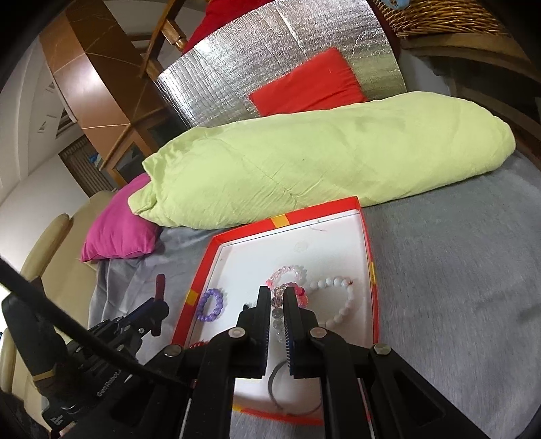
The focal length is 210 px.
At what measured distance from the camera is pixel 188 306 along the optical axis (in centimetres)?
29.7

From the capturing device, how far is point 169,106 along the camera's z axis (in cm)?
77.6

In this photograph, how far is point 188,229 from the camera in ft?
1.667

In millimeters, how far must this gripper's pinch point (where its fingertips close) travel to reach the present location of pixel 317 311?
102

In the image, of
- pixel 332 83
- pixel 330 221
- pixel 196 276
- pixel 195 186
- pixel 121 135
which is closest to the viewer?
pixel 330 221

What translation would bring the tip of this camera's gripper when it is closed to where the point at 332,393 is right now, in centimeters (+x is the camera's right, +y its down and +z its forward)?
(1.7, 1.1, -8.1)

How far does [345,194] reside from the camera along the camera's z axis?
0.286 m

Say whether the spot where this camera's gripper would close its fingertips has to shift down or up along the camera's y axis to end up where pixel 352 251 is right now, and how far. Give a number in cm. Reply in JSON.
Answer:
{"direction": "up", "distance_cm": 2.1}

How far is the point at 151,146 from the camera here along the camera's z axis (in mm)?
751

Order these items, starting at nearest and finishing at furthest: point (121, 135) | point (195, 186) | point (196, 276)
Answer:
point (196, 276) → point (195, 186) → point (121, 135)

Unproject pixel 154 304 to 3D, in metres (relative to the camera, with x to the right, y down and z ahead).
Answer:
(-0.114, 0.063, 0.167)

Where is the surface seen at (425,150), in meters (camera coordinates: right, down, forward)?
(0.202, -0.116, 0.204)

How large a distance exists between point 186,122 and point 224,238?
0.808 meters

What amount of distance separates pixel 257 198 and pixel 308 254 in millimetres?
131

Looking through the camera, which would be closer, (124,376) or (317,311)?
(124,376)

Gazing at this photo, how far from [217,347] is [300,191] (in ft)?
0.887

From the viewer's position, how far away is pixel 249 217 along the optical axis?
0.371 meters

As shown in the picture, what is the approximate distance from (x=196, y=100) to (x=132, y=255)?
724 mm

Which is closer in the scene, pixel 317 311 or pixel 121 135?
pixel 317 311

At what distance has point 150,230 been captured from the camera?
533 millimetres

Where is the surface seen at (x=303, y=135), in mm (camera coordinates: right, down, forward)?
(44, -156, 285)

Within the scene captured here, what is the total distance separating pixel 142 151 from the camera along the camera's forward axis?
0.761m

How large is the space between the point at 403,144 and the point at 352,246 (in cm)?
15.8

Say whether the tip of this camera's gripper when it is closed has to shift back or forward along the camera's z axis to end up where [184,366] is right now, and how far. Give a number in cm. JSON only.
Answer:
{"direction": "back", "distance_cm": 6.7}

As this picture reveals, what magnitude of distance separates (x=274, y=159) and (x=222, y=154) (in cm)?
10.1

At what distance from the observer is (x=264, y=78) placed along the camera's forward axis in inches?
25.85

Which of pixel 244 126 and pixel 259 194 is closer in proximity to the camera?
pixel 259 194
